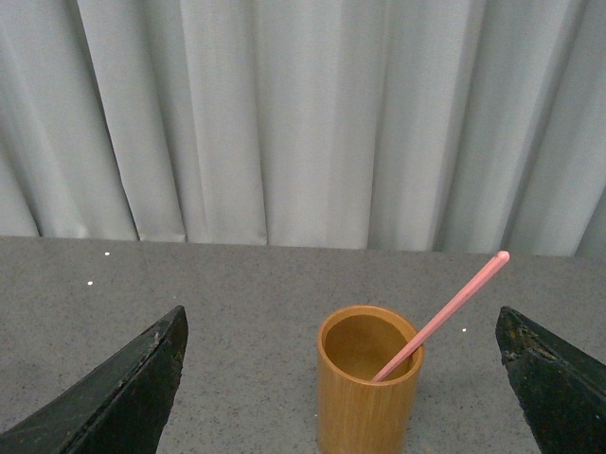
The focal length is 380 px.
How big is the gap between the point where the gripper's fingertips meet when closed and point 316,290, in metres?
0.442

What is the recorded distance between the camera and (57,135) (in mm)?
555

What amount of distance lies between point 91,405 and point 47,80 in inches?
23.53

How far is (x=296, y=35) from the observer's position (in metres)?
0.488

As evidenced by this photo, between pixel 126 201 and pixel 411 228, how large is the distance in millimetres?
473

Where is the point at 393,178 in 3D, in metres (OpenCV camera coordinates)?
(0.145, -0.086, 0.605)

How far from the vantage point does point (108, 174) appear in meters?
0.586

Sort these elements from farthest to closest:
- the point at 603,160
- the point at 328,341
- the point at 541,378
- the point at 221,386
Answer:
the point at 603,160, the point at 221,386, the point at 328,341, the point at 541,378

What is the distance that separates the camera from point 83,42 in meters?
0.511

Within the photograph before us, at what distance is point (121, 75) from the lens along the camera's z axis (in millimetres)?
494

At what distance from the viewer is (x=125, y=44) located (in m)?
0.480

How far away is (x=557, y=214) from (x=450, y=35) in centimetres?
33.8

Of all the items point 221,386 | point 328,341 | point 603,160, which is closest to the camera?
point 328,341

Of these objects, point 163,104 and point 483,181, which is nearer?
point 163,104

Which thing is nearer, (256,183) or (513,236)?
(256,183)

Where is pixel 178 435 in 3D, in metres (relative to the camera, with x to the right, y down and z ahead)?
(-0.119, 0.195, 0.357)

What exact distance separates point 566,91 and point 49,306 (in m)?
0.783

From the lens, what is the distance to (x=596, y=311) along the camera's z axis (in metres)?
0.501

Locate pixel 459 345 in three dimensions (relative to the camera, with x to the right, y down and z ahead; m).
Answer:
(0.188, 0.137, 0.450)

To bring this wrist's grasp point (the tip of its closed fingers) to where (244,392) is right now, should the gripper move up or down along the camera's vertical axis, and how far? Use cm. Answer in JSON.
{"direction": "down", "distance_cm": 14.8}

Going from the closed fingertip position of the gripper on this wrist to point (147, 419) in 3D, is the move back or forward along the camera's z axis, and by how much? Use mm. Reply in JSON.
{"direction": "back", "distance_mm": 21}

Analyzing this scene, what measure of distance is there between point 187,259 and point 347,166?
0.290 meters

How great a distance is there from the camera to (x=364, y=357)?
344 mm

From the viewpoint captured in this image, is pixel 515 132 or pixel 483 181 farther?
pixel 483 181

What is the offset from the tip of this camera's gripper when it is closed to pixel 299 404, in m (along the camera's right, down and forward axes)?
(-0.011, 0.155, 0.285)

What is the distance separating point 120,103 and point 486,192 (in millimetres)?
559

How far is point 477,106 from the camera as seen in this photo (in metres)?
0.555
